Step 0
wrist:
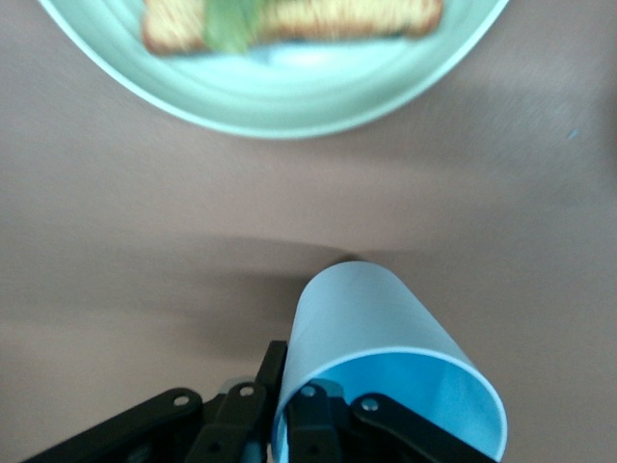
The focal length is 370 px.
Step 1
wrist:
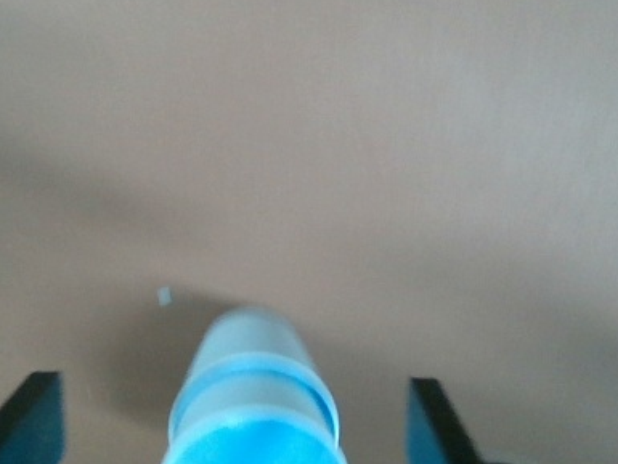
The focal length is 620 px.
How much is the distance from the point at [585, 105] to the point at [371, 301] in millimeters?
157mm
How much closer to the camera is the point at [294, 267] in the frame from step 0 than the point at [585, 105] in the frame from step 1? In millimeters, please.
135mm
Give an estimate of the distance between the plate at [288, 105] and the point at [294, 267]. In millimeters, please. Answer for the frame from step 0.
84mm
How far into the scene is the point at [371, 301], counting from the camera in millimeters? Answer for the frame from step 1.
356mm
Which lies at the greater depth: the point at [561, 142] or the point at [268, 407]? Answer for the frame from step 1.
The point at [561, 142]
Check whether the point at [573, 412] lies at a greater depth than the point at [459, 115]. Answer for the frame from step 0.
Yes
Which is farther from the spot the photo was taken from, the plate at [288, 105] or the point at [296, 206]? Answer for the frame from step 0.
The point at [296, 206]
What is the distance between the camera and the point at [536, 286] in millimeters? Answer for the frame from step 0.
208mm
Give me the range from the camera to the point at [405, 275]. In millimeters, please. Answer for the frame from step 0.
205mm
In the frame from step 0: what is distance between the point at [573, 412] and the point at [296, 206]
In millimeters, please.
224mm
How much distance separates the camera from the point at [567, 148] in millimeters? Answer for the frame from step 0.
182mm
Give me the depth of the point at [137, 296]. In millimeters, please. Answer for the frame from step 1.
342mm
